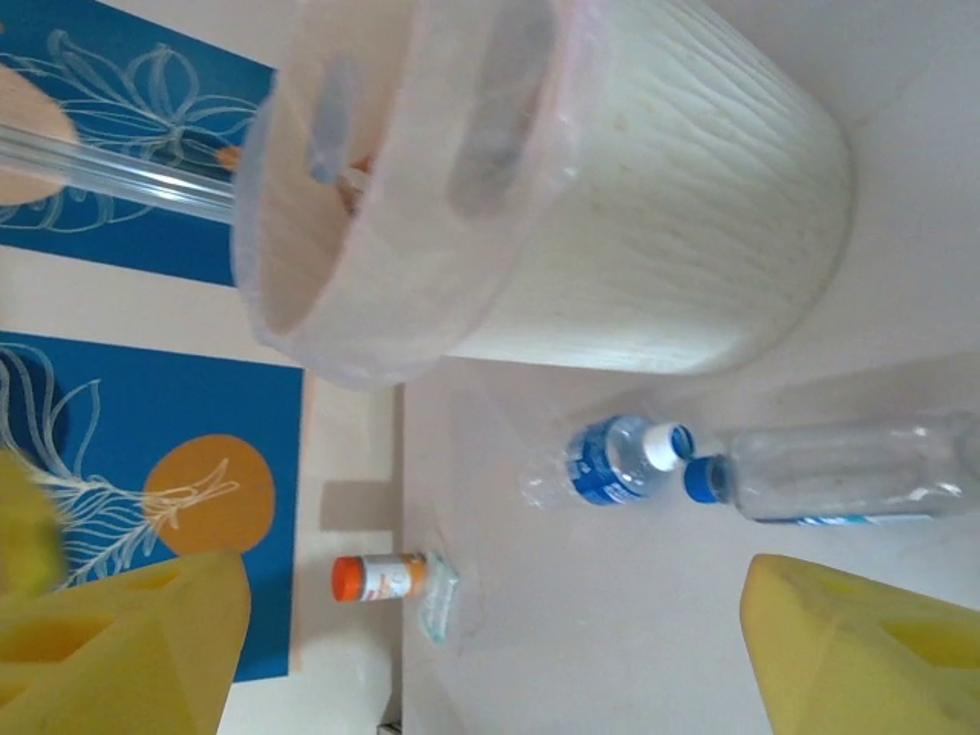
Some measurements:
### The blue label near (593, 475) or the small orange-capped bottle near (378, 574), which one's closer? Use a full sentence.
Looking at the small orange-capped bottle near (378, 574) and the blue label near (593, 475), the camera sits closer to the blue label.

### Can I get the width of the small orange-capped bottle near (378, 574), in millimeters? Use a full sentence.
The breadth of the small orange-capped bottle near (378, 574) is about 51 millimeters.

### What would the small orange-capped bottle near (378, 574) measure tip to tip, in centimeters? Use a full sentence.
The actual length of the small orange-capped bottle near (378, 574) is close to 11.0 centimeters.

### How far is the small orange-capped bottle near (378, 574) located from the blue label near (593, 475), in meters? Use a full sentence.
Measured point to point, the small orange-capped bottle near (378, 574) and the blue label near (593, 475) are 0.382 meters apart.

